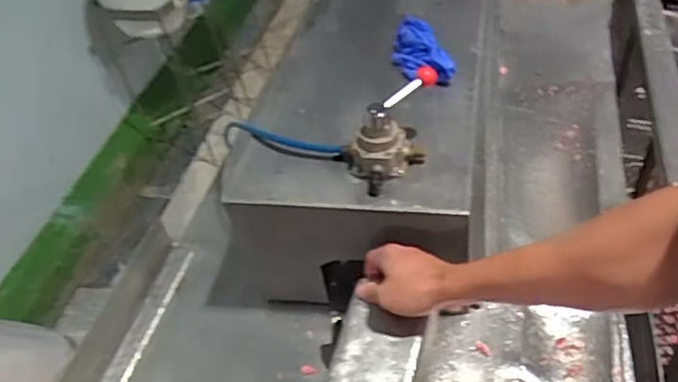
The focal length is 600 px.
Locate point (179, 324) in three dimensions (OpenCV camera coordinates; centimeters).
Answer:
(-22.2, 19.2, 90.1)

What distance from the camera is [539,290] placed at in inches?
20.66

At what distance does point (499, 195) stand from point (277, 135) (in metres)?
0.399

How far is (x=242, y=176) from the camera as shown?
0.807 meters

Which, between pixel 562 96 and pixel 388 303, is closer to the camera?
pixel 388 303

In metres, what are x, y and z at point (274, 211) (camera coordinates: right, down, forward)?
(-0.076, 0.026, 0.761)

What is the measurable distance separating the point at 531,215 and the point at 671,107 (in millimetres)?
737

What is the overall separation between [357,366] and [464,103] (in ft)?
1.323

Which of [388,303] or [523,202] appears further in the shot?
[523,202]

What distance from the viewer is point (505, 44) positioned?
4.411 ft

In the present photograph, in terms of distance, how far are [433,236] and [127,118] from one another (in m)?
1.992

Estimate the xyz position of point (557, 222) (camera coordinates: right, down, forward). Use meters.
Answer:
(0.356, 0.051, 0.943)

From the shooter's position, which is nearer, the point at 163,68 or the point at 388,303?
the point at 388,303

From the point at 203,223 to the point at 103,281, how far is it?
3.834ft

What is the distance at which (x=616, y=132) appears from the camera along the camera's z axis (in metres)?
1.083

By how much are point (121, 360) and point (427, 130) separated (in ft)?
1.710

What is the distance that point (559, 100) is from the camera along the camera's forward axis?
1171 mm

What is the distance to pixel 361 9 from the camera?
1157 mm

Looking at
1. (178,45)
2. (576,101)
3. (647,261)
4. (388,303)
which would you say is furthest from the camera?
(178,45)

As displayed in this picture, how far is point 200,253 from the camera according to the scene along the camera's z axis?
1008 millimetres

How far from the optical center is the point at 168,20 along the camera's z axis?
2134 millimetres

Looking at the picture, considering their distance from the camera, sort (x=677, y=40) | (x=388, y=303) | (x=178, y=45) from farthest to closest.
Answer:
(x=178, y=45), (x=677, y=40), (x=388, y=303)

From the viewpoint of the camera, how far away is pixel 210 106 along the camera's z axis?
2621 mm
